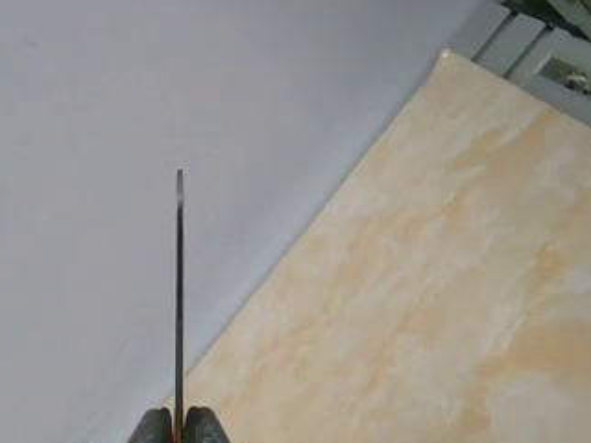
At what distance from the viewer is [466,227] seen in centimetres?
30.3

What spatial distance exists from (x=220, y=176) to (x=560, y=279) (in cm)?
19.3

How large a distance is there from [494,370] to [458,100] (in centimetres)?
13.4

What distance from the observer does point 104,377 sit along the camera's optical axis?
1.421 feet

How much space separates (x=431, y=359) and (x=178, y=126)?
0.175 metres

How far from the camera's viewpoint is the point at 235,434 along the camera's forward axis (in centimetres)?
34.8

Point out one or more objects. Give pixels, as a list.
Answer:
- blade [180, 290]

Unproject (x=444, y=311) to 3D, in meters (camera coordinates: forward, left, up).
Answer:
(0.288, -0.052, -0.032)

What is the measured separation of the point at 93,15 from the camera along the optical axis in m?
0.356

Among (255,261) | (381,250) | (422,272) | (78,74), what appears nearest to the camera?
(422,272)

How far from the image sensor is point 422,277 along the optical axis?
0.307m

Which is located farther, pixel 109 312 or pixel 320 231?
pixel 109 312

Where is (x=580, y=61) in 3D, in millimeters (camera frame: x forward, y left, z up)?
(323, -106, 59)

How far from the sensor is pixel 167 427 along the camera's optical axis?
12.4cm

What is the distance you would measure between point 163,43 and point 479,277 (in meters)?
0.180

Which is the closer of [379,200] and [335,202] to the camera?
[379,200]

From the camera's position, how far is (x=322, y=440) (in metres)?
0.301

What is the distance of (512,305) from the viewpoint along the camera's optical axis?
0.265 metres
